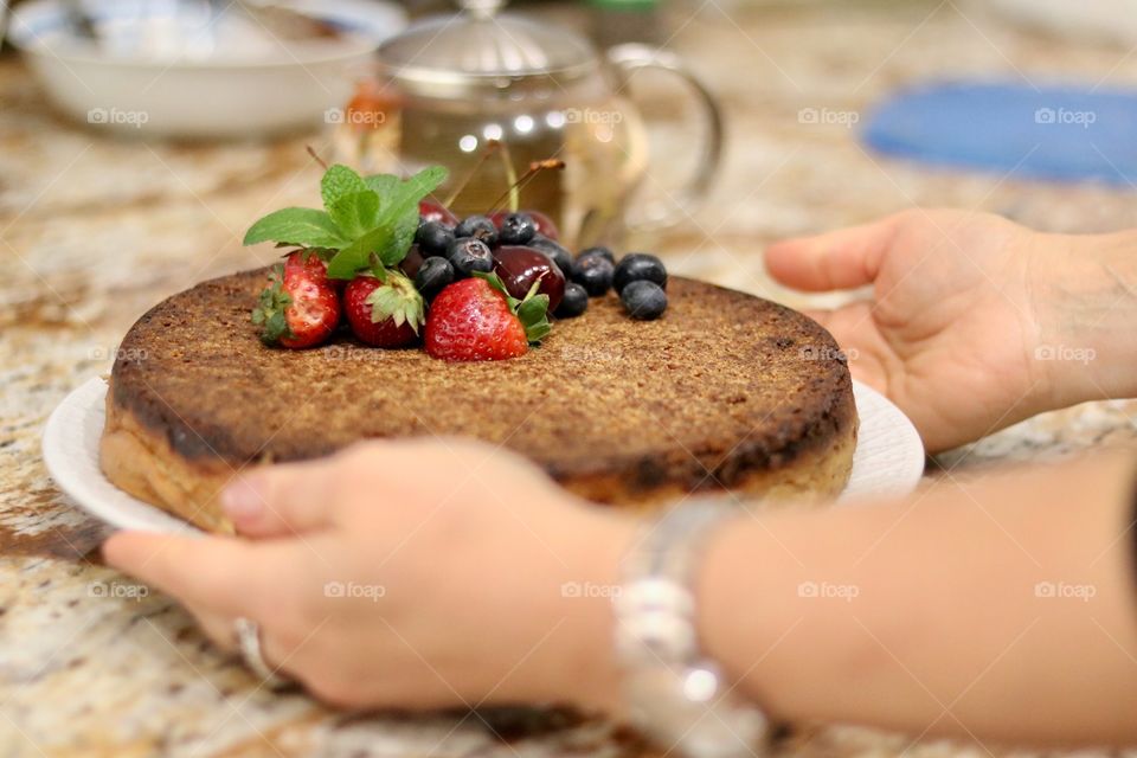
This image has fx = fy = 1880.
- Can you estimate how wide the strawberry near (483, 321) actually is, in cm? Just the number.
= 3.7
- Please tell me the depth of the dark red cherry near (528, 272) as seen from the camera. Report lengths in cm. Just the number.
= 60.8
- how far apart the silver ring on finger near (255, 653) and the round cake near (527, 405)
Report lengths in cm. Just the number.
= 11.1
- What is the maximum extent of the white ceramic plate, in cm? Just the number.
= 26.7
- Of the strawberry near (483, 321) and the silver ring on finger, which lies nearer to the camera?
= silver ring on finger
